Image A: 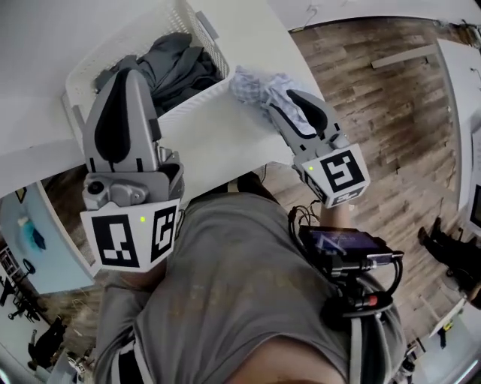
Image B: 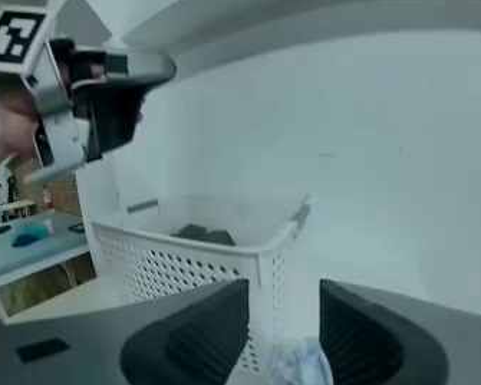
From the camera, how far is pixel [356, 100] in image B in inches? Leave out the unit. 16.9
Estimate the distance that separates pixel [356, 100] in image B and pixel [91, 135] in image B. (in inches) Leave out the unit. 19.9
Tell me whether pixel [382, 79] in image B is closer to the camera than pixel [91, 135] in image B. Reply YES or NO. NO
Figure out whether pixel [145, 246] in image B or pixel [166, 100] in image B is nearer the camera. pixel [145, 246] in image B
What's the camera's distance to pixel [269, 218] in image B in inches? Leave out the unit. 17.6
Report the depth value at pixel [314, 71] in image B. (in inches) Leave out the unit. 18.4
